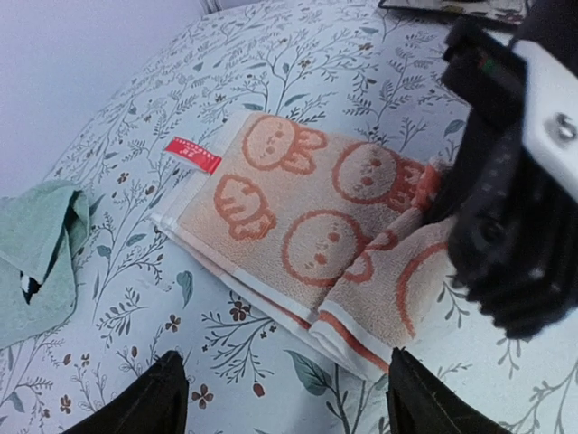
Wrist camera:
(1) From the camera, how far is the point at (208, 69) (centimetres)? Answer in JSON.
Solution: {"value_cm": 39.9}
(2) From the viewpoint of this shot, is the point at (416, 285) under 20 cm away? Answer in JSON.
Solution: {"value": true}
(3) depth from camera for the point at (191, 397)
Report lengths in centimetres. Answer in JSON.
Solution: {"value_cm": 15.6}
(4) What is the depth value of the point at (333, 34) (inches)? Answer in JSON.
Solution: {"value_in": 14.0}
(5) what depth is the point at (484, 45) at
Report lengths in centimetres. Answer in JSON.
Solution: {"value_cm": 8.5}
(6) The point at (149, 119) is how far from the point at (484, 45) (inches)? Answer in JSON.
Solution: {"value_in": 15.0}
